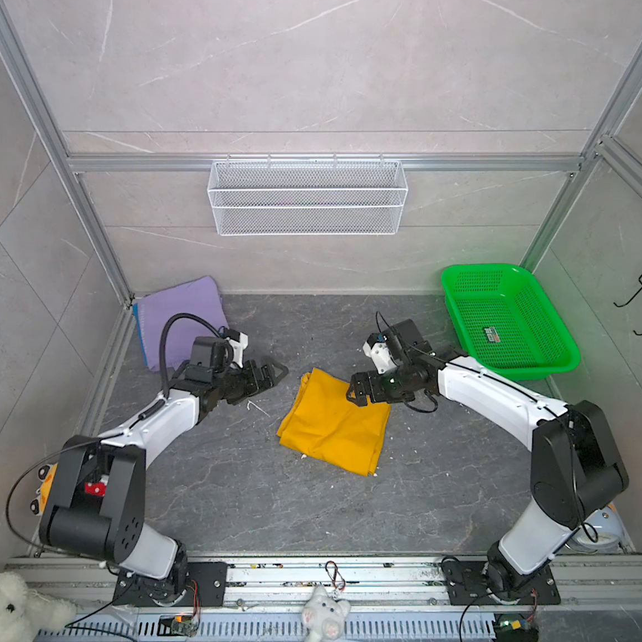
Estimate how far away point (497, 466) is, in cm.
89.7
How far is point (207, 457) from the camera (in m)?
0.911
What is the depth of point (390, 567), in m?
0.780
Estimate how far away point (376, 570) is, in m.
0.769
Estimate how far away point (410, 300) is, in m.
1.223
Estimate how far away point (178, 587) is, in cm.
66.6
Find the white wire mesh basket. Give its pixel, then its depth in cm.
(239, 206), 89.8 cm
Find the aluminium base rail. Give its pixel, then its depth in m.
(253, 583), 0.766 m
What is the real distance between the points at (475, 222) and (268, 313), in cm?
61.8
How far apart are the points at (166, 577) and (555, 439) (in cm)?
59.1
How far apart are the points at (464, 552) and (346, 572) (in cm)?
23.6
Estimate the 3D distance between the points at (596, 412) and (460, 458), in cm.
46.5
